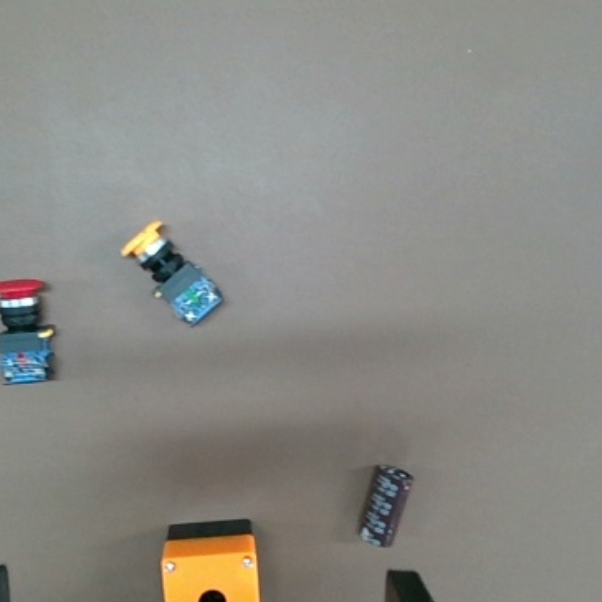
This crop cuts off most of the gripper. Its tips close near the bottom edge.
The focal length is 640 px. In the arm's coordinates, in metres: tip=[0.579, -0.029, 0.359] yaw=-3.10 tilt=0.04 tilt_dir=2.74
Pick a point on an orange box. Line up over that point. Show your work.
Orange box: at (210, 564)
Where the gripper would land: (213, 368)
Error right in the image: about -0.006 m
Error up in the image: about -0.143 m
Image right, in the arm's axes = (cos(yaw), sin(yaw)) = (cos(-3.10), sin(-3.10)) = (-0.999, -0.042)
Image up, in the arm's axes = (-sin(yaw), cos(yaw)) = (0.042, -0.999)
Move = error right * image right + error up * image up = -0.006 * (-0.999, -0.042) + (-0.143) * (0.042, -0.999) = (0.000, 0.143) m
Target = tip + move = (0.579, -0.029) + (0.000, 0.143) = (0.579, 0.114) m
Distance to move = sqrt(0.000^2 + 0.143^2) = 0.143 m
Lined up to begin with (within 0.02 m)? 0.143 >= 0.02, so no
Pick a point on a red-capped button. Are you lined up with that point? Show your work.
Red-capped button: at (15, 288)
Where the gripper would land: (213, 368)
Error right in the image: about -0.146 m
Error up in the image: about 0.068 m
Image right, in the arm's axes = (cos(yaw), sin(yaw)) = (cos(-3.10), sin(-3.10)) = (-0.999, -0.042)
Image up, in the arm's axes = (-sin(yaw), cos(yaw)) = (0.042, -0.999)
Move = error right * image right + error up * image up = -0.146 * (-0.999, -0.042) + 0.068 * (0.042, -0.999) = (0.149, -0.062) m
Target = tip + move = (0.579, -0.029) + (0.149, -0.062) = (0.728, -0.091) m
Distance to move = sqrt(0.149^2 + (-0.062)^2) = 0.161 m
Lined up (within 0.02 m)? 0.161 >= 0.02, so no
